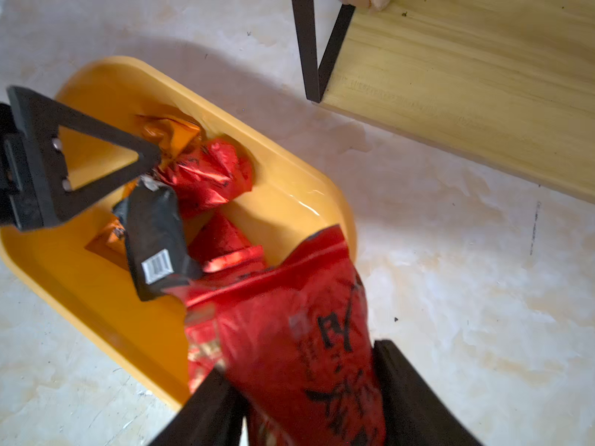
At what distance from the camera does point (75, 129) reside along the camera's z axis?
0.15 m

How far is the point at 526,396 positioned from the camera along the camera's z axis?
0.19 m

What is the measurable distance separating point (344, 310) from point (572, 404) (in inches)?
9.78

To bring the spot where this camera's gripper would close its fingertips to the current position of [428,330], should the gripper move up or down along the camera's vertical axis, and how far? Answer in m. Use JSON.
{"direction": "down", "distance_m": 0.033}

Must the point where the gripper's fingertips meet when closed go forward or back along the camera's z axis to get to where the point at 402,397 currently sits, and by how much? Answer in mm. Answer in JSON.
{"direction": "back", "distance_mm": 25}

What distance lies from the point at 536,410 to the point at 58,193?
1.171 ft

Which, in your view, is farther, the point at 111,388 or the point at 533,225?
the point at 111,388

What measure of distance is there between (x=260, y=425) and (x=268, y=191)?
180 mm

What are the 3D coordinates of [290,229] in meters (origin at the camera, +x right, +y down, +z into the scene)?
(-0.005, 0.005, 0.227)

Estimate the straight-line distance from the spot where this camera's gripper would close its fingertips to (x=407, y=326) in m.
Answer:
0.14

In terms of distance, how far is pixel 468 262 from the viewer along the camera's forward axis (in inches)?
8.04

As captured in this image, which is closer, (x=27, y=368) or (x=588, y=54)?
(x=588, y=54)

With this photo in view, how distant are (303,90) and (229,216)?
0.13 m

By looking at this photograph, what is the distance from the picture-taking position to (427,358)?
20.1 centimetres

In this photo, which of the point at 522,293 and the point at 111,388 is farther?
the point at 111,388

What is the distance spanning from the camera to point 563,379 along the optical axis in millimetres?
187

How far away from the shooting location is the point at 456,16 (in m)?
0.22

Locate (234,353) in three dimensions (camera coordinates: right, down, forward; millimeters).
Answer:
(-17, 34, 71)

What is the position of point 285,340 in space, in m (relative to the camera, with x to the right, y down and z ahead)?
(-0.003, 0.031, 0.071)

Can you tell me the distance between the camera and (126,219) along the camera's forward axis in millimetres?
187

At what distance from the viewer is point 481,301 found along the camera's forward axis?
0.656 ft

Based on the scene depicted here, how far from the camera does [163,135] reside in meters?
0.22

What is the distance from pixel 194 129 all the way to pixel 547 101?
11.72 inches

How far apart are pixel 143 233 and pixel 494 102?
29.5cm

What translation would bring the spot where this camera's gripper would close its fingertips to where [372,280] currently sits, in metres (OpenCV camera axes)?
(0.060, -0.004, 0.118)
